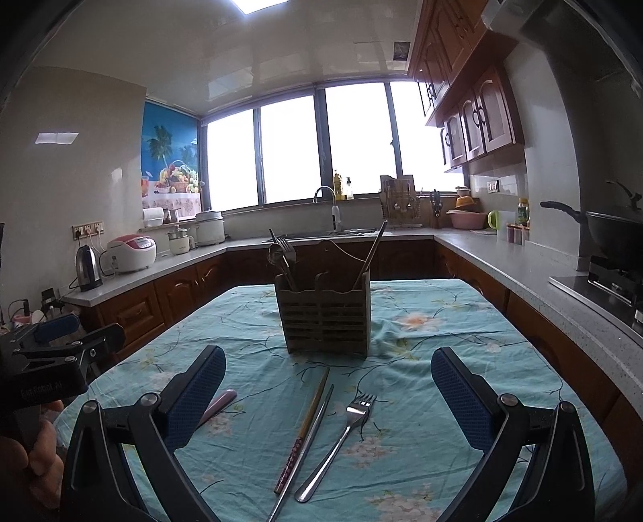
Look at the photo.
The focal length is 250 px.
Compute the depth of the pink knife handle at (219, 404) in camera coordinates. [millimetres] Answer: 263 mm.
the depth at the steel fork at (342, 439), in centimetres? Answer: 21.1 cm.
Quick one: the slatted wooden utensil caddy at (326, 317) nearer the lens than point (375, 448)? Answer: No.
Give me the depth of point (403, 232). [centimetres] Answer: 146.9 cm.
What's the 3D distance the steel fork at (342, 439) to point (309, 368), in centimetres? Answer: 14.1 cm.
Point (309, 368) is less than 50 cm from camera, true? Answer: Yes.
